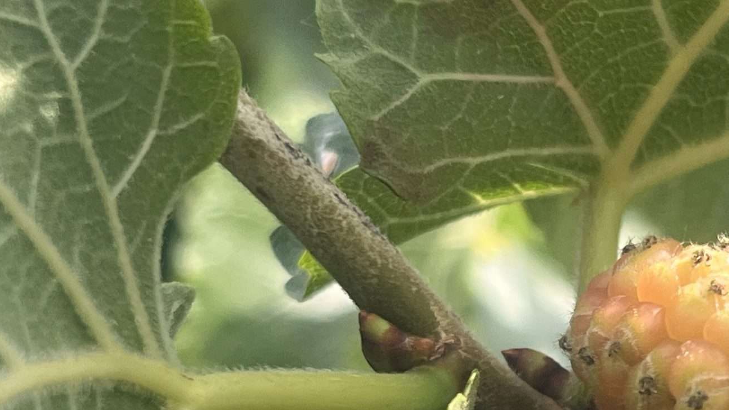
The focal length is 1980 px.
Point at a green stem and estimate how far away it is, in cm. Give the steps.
Position in the image: (325, 395)
Edges: (193, 399), (454, 395)
Size in the image = sqrt((454 - 193)^2 + (399 - 395)^2) = 261 px
Physical size ≈ 1.4 cm
Depth = focal length * physical size / size in the image = 1980 * 1.4 / 261 = 10.6 cm
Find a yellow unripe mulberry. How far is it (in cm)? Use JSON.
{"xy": [710, 362], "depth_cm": 10.4}
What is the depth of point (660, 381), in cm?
10.4
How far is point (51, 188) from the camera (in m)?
0.100
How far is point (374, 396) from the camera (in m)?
0.105
